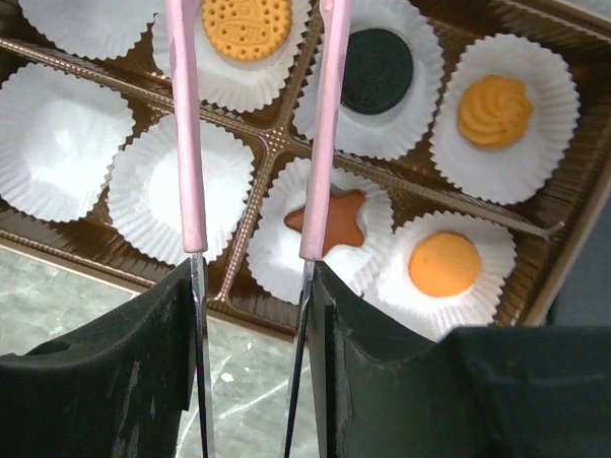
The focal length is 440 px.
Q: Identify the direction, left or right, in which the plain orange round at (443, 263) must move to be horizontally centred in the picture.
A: Left
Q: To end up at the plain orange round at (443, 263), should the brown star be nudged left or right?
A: Right
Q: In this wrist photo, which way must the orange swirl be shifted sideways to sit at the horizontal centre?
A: Left
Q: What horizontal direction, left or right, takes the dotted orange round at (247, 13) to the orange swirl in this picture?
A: Right
